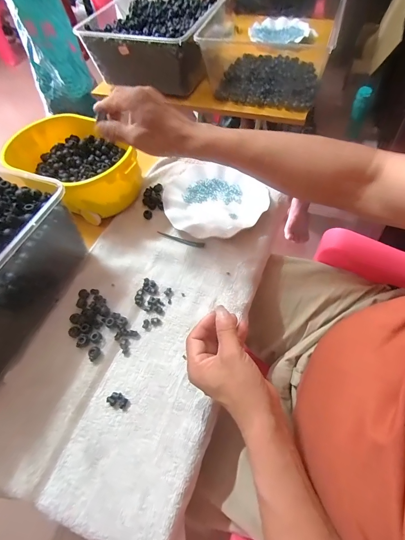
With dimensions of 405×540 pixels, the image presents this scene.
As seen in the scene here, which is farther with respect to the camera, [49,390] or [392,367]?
[49,390]

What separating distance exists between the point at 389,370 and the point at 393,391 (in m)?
0.02

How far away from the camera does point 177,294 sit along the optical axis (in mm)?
450

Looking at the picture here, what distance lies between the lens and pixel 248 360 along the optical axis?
30.9cm

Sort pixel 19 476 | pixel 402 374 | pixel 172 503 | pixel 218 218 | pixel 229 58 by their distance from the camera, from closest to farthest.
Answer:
pixel 402 374 < pixel 172 503 < pixel 19 476 < pixel 218 218 < pixel 229 58

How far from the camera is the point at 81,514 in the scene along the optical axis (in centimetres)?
32.6

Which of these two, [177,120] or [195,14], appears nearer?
[177,120]

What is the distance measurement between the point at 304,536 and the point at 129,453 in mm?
202

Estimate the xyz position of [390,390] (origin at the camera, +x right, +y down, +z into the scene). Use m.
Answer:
(0.166, 0.105, 0.246)

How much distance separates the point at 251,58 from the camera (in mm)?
794

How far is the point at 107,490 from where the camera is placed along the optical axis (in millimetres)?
335

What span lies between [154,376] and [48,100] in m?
1.64

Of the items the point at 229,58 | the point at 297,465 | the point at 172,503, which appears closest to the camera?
the point at 297,465

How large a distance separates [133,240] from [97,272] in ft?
0.26

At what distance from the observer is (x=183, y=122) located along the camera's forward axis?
1.220 ft

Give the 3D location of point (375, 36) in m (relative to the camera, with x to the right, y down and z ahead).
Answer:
(0.742, -1.002, 1.159)

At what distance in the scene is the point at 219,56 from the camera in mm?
831

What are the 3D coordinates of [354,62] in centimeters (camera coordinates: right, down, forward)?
(66.8, -91.3, 119.6)

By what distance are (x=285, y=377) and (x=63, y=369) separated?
309 millimetres

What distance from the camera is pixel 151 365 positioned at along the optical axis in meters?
0.40

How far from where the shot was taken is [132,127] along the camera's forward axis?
14.52 inches

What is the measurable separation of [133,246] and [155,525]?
368mm

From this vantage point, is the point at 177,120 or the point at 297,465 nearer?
the point at 297,465
